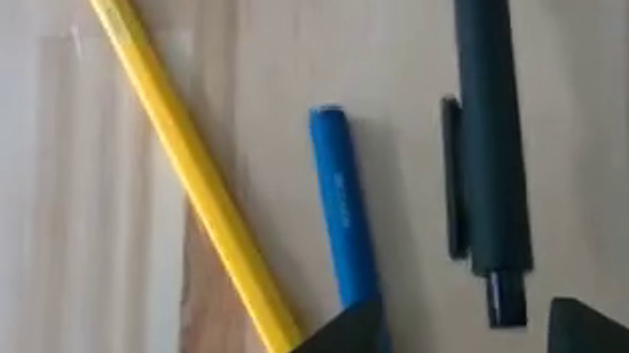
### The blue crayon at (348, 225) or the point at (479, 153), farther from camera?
blue crayon at (348, 225)

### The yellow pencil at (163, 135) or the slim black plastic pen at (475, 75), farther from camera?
yellow pencil

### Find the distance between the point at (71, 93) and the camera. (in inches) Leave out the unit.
6.4

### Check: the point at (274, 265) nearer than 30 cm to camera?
yes

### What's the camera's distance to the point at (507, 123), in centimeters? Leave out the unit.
10.4

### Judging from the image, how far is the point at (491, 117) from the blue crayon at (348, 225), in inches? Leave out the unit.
1.6

